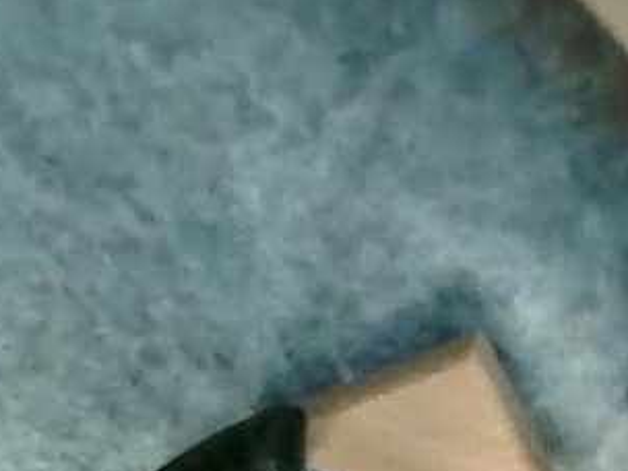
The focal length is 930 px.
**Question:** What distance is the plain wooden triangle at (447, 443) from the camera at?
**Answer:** 5 in

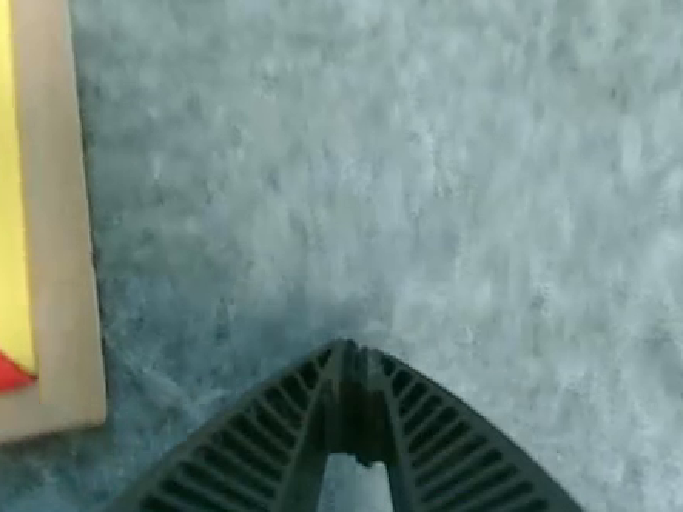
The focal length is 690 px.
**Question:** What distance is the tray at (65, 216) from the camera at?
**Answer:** 6 in

